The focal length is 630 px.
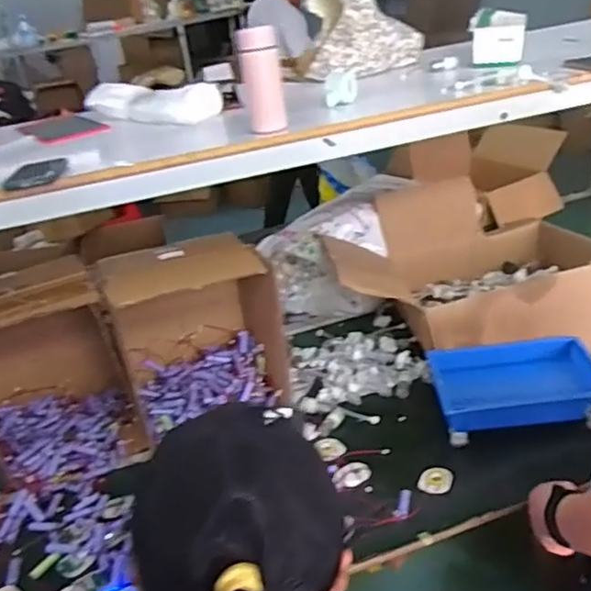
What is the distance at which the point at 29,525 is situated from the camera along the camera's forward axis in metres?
1.07

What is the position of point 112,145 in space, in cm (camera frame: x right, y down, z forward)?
(-42.5, -34.4, 152.1)

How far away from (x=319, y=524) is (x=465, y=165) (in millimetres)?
2027

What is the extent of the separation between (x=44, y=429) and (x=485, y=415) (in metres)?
0.89

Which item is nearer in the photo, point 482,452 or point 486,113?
point 482,452

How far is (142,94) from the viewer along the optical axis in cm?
147.7

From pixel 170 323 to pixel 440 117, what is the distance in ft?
2.18

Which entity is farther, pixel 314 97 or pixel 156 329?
pixel 314 97

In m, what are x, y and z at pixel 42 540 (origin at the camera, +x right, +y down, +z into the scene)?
(-0.430, 0.416, 1.038)

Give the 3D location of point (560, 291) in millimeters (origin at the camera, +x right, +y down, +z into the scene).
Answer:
(515, -6, 1217)

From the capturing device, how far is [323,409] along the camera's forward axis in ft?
4.08

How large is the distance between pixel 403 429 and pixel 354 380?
6.89 inches

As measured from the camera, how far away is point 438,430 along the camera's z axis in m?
1.13

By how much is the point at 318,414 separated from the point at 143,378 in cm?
42.7

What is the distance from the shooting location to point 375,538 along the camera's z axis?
94.7 cm

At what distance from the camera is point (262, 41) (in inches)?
42.75

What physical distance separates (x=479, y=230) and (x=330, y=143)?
64.7cm

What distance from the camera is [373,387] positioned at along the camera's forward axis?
4.181ft

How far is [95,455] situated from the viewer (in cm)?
121.0

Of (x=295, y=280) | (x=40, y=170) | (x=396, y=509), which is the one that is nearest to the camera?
(x=396, y=509)

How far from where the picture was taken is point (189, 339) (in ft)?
4.54

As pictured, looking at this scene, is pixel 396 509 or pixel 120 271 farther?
pixel 120 271

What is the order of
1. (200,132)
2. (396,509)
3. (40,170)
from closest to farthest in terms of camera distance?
1. (396,509)
2. (40,170)
3. (200,132)
